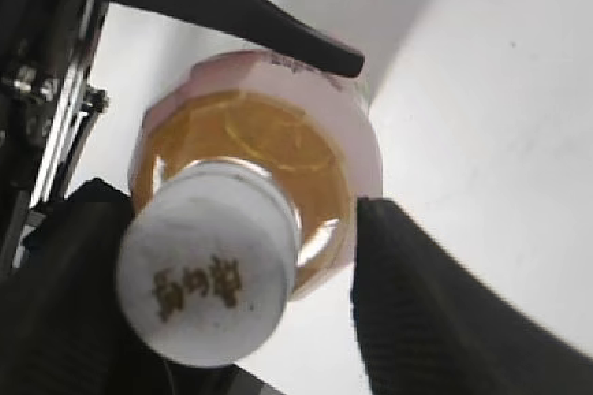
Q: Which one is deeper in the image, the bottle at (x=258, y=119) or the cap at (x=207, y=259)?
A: bottle
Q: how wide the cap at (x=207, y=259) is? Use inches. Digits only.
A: 1
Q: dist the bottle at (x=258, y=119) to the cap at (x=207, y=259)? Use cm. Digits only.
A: 5
